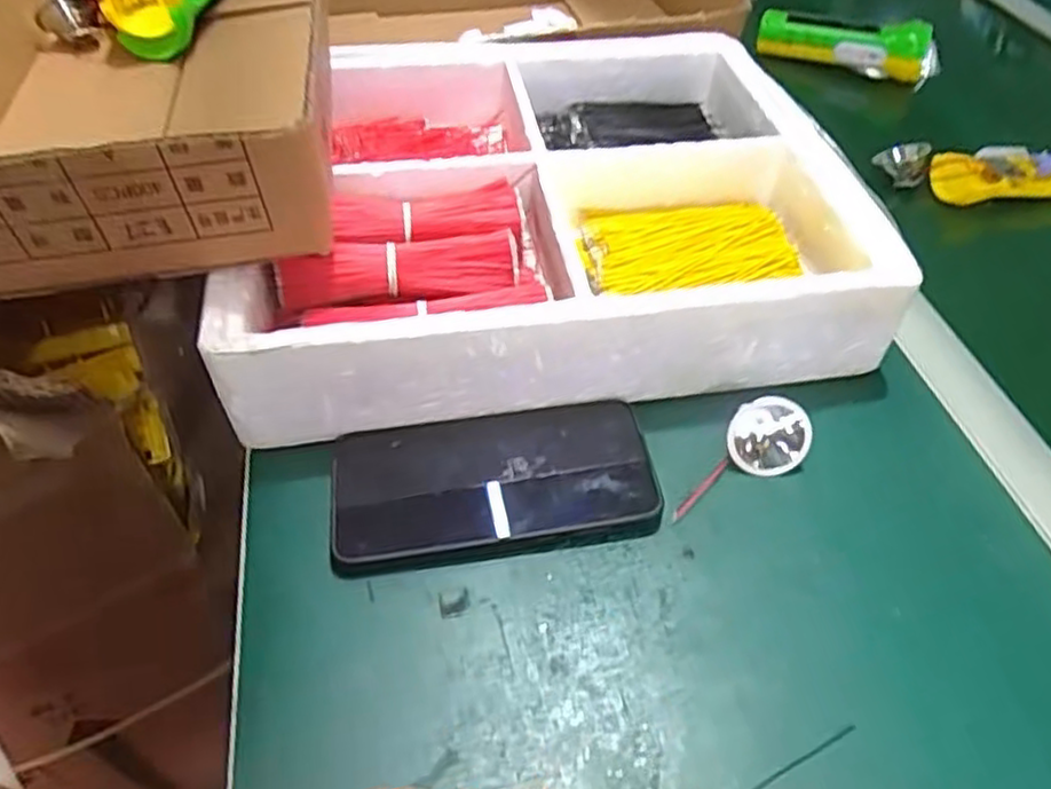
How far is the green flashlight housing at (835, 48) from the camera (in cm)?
79.7
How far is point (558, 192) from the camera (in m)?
0.495
